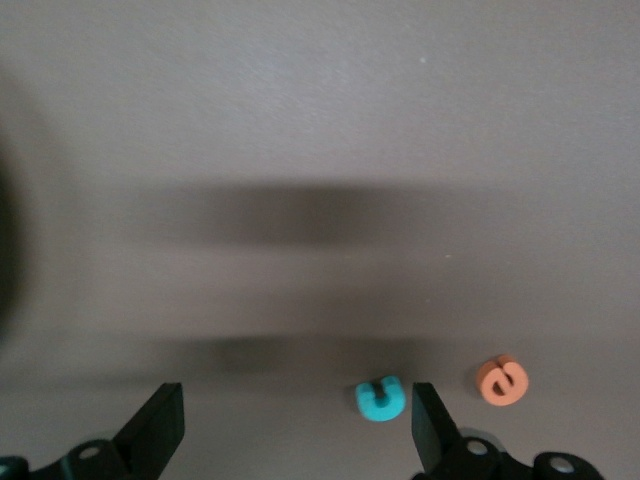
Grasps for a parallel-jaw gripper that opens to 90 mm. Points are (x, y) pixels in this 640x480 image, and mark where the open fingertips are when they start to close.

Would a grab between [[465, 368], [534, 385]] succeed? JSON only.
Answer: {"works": true}

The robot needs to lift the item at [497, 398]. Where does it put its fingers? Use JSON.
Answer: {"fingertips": [[465, 405], [536, 353]]}

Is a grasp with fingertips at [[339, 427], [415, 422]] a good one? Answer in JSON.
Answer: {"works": false, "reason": "slips"}

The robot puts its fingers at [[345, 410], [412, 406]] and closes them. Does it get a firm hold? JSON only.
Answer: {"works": true}

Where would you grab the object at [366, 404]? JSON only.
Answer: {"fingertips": [[338, 409], [422, 386]]}

